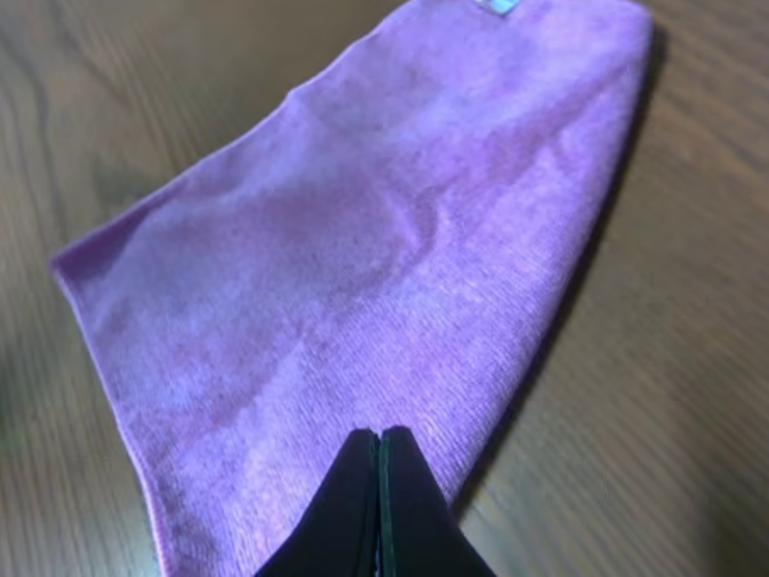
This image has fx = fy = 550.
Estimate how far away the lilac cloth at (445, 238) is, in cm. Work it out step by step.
True size ≈ 26.4 cm
Edges: (134, 464), (634, 101)
Size in pixels = √((634 − 134)² + (464 − 101)²) = 618 px
Distance = focal length × true size ÷ size in pixels = 550 × 26.4 ÷ 618 = 23.5 cm
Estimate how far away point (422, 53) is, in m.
0.293
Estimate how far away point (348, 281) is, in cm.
23.7
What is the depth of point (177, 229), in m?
0.296
